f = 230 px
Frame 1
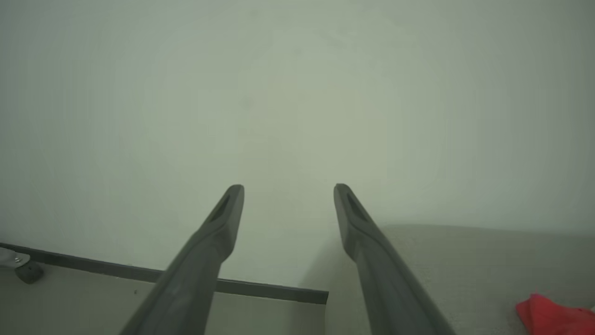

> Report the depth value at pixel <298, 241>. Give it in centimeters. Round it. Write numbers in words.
fifty-one centimetres
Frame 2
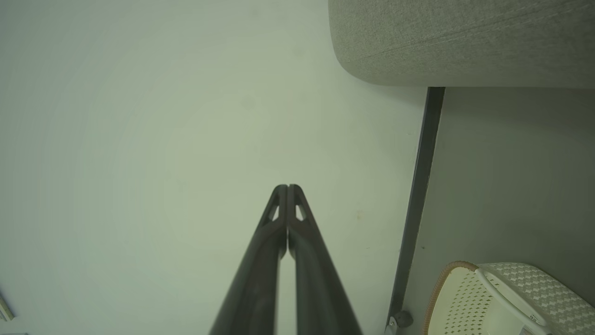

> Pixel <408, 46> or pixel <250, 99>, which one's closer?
pixel <408, 46>
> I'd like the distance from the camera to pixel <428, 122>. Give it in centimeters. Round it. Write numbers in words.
fifty-nine centimetres
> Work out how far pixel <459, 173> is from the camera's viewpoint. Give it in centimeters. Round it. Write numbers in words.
fifty-five centimetres
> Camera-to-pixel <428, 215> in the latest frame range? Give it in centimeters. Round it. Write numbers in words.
sixty-seven centimetres
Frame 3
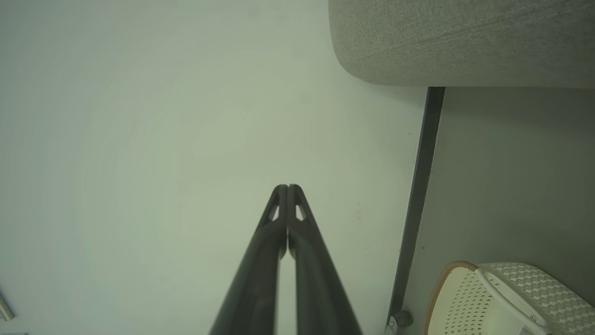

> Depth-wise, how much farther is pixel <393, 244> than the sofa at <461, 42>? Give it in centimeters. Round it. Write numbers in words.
fifty-seven centimetres
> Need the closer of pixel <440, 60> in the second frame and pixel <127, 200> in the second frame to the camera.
pixel <440, 60> in the second frame
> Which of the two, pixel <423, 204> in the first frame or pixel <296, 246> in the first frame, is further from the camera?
pixel <296, 246> in the first frame
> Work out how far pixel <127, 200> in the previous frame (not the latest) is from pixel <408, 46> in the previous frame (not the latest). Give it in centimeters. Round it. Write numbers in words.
sixty-six centimetres
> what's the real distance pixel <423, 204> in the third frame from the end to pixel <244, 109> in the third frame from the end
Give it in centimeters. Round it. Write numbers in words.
thirty-eight centimetres
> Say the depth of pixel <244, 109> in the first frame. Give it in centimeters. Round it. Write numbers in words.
thirty-eight centimetres
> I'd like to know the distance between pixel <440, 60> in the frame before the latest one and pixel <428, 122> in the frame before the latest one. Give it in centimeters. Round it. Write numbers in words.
forty-four centimetres
